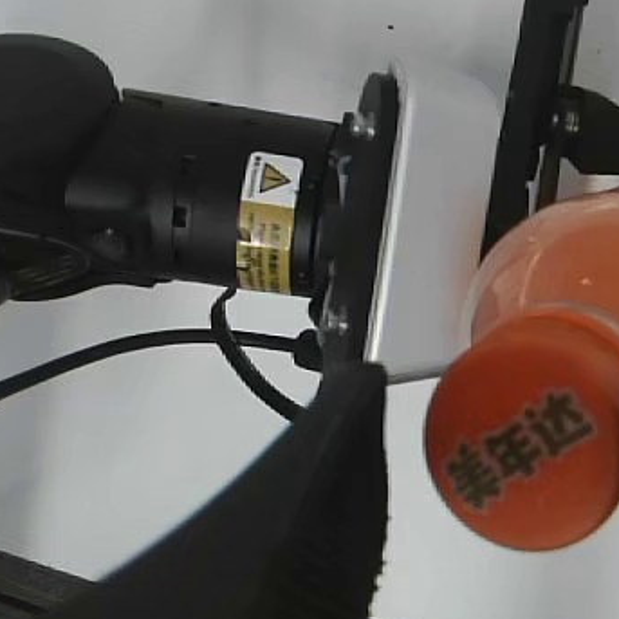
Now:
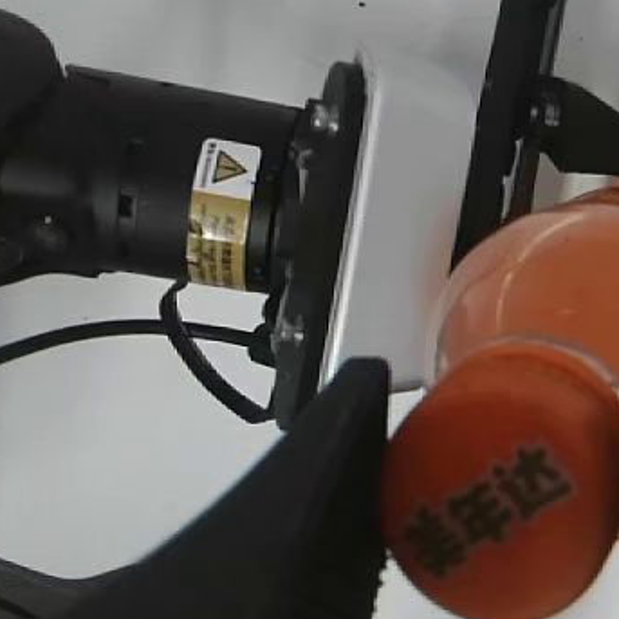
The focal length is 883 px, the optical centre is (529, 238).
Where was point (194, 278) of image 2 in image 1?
[243, 284]
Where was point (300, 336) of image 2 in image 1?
[344, 325]
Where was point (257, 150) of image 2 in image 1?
[299, 162]
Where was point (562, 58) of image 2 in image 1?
[580, 68]
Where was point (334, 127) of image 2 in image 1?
[371, 132]
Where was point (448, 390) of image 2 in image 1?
[483, 346]
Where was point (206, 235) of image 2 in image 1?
[254, 242]
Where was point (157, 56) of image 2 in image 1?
[199, 81]
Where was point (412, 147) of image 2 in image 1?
[441, 150]
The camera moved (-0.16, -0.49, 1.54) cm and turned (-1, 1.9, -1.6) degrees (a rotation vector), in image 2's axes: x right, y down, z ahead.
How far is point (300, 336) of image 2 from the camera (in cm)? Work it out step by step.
In image 1: (344, 325)
Lens distortion: small
Corrected for the turn = (344, 325) rotated by (1, -1.9, 1.6) degrees = (311, 304)
Shift in y = 304 − 336 = -32 px
Pixels from centre = 304 − 238 = 66 px
Depth = (focal length × move down − pixels from centre × move ahead) / shift = (883 × (-0.49) − 66 × 1.54) / (-32) = (-432.67 − 101.64) / (-32) = -534.31 / (-32) = 16.7 cm
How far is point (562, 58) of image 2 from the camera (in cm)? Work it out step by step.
In image 1: (580, 68)
Lens distortion: small
Corrected for the turn = (580, 68) rotated by (1, -1.9, 1.6) degrees = (556, 53)
Shift in x = 556 − 562 = -6 px, too small to triangulate
Depth ≈ 33.8 cm
